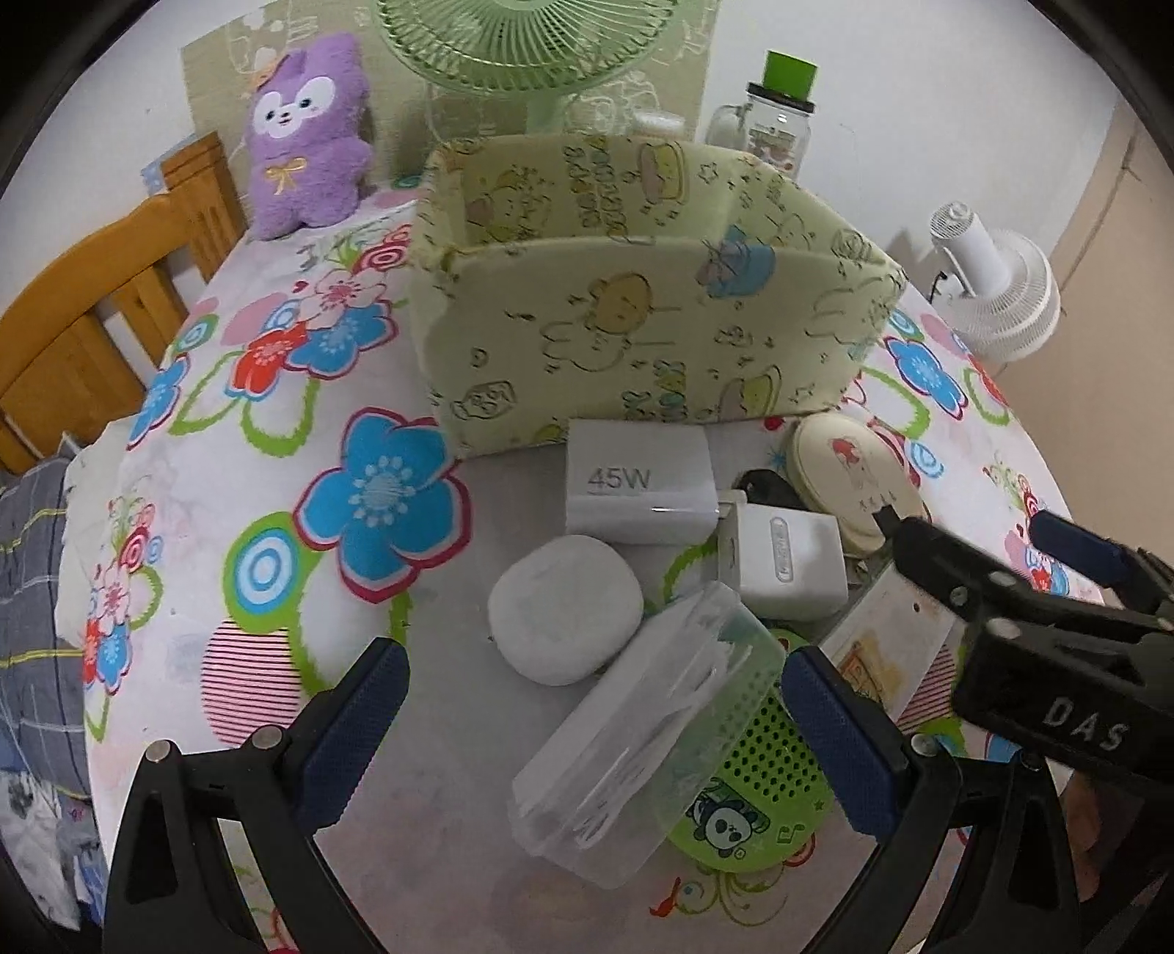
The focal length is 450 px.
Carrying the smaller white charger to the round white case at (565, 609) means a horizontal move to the left in the frame.
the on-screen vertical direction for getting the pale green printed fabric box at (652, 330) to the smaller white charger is down
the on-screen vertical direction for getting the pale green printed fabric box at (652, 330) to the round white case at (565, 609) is down
